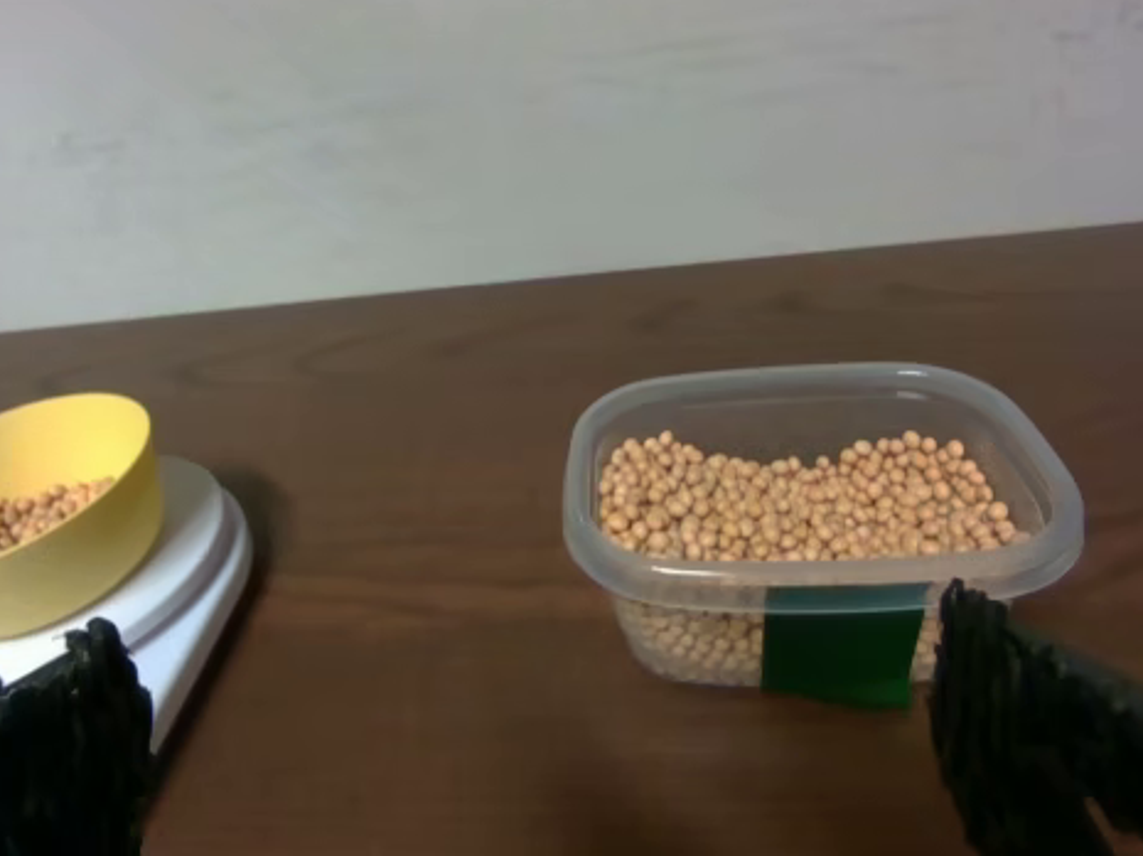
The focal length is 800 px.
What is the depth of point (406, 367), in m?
0.529
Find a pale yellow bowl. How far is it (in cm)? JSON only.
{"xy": [72, 439], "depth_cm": 36.4}
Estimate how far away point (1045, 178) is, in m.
0.551
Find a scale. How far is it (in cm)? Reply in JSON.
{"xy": [170, 606], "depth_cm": 31.7}
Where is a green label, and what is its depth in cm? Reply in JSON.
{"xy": [836, 655], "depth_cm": 25.5}
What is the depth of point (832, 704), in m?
0.273
